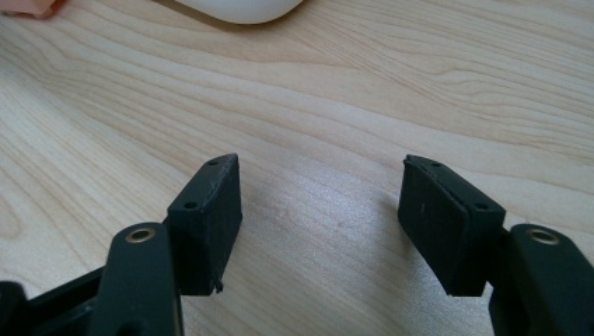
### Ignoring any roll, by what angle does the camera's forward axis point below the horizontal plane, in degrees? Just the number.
61

